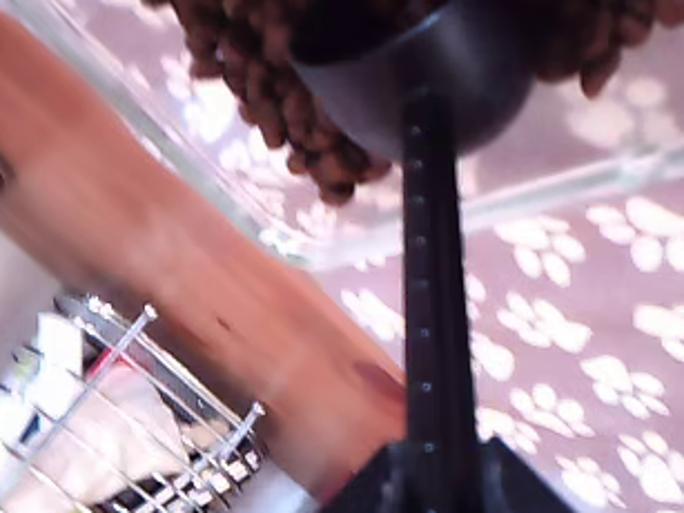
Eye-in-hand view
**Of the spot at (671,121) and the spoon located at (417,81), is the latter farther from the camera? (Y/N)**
N

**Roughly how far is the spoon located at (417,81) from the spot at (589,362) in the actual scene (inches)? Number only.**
7.8

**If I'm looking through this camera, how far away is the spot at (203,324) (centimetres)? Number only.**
55.0

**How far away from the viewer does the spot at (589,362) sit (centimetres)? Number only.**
34.4

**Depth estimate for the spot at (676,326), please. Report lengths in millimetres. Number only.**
302

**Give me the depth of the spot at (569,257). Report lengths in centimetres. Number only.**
30.6

